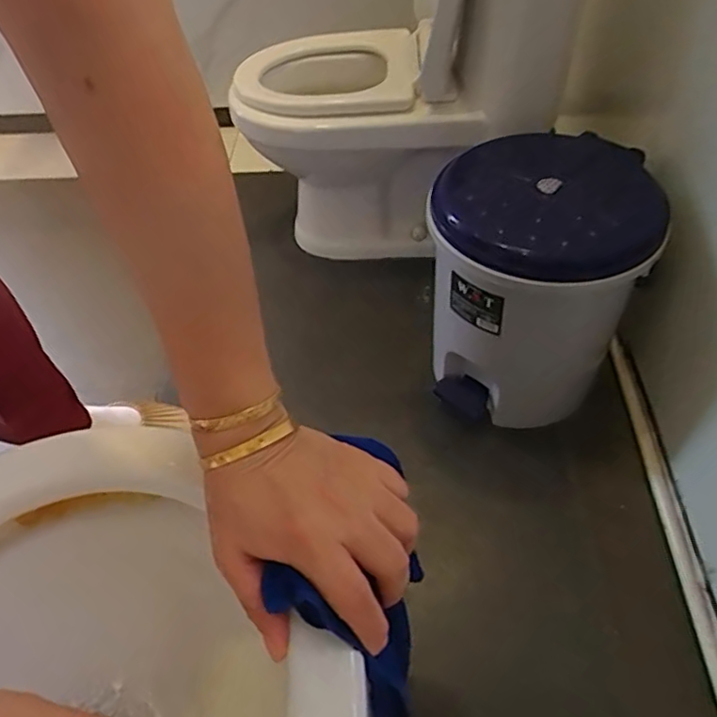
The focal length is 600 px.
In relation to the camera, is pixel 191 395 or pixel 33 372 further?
pixel 33 372

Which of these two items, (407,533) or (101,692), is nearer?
(407,533)

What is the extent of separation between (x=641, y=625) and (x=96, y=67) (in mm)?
753

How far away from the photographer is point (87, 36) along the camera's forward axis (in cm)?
20.5

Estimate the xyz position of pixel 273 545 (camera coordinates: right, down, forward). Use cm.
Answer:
(-4.4, 9.7, 31.3)

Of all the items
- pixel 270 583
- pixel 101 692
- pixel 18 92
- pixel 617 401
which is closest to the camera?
pixel 270 583

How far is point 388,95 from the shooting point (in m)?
0.91

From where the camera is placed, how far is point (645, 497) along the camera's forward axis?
77.4cm

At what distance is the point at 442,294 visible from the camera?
75.5 centimetres

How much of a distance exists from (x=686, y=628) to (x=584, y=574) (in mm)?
116

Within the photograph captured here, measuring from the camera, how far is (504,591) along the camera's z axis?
71.2 cm

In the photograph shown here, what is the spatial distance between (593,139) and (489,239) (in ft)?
0.78

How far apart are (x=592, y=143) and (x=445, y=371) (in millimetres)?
347

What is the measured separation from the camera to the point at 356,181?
99.7 cm

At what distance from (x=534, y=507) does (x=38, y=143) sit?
4.169 feet

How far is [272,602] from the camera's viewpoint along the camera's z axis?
308 millimetres

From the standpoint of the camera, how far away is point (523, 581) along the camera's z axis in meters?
0.72

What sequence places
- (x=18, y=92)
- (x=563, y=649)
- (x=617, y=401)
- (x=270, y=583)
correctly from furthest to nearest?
1. (x=18, y=92)
2. (x=617, y=401)
3. (x=563, y=649)
4. (x=270, y=583)

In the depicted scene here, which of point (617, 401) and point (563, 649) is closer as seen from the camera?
point (563, 649)

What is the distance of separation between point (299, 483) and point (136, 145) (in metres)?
0.18

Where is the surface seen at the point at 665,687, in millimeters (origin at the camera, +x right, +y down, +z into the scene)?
(328, 351, 640)

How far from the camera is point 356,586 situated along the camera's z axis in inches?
11.95

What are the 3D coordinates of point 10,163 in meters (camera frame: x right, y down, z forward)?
(-0.769, -0.432, 1.327)
